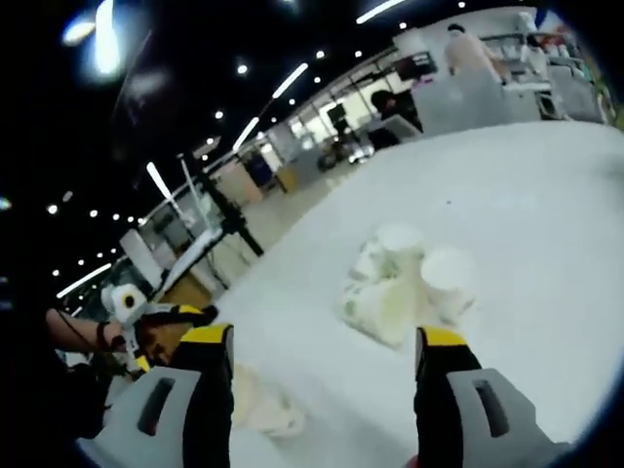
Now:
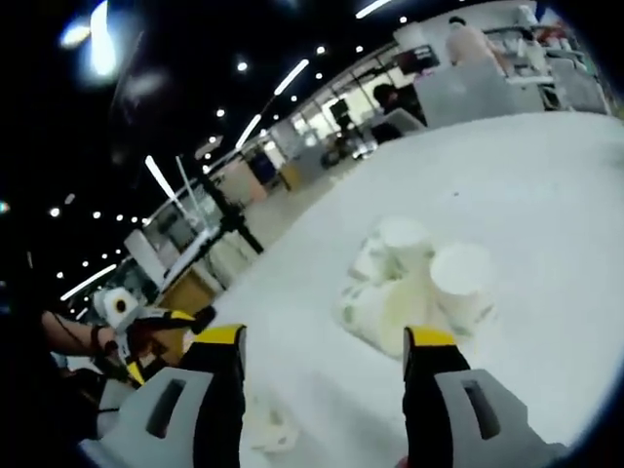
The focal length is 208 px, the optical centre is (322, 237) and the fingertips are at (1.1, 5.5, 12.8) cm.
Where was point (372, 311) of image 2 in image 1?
[372, 307]
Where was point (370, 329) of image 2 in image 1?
[371, 321]
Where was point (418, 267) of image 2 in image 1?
[410, 267]
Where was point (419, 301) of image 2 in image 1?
[411, 297]
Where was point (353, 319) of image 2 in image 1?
[355, 313]
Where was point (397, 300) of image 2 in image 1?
[392, 296]
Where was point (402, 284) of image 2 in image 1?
[396, 282]
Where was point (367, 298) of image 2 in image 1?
[366, 295]
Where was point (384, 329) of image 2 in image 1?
[382, 322]
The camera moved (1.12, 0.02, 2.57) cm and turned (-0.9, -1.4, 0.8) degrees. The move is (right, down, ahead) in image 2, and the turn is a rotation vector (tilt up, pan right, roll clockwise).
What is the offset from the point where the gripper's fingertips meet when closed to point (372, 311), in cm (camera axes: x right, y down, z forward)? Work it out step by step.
Same point in image 1: (372, 307)
Lens distortion: small
Corrected for the turn = (372, 307) rotated by (0.9, 1.4, -0.8) degrees = (378, 303)
Parallax in y = 303 - 311 = -8 px, too small to triangulate
Estimated depth ≈ 16.5 cm
Right of the camera ≈ 4.3 cm
Down from the camera ≈ 6.3 cm
Offset = (right, down, depth) - fingertips = (4.3, 6.3, 16.5) - (1.1, 5.5, 12.8) = (3.2, 0.8, 3.7) cm
Would closing now pinch that exact spot? no
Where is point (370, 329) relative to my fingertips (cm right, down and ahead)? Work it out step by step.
Same point in image 1: (371, 321)
Lens distortion: small
Corrected for the turn = (371, 321) rotated by (0.9, 1.4, -0.8) degrees = (377, 317)
Parallax in y = 317 - 329 = -12 px
Pixels from centre = 317 - 237 = 80 px
Depth = (focal length · move down - pixels from centre · move ahead) / parallax = (208 · 0.02 - 80 · 2.57) / (-12) = (4.16 - 205.6) / (-12) = -201.44 / (-12) = 16.8 cm
Right of the camera ≈ 4.3 cm
Down from the camera ≈ 8.1 cm
Offset = (right, down, depth) - fingertips = (4.3, 8.1, 16.8) - (1.1, 5.5, 12.8) = (3.2, 2.6, 4.0) cm
Would closing now pinch that exact spot? no
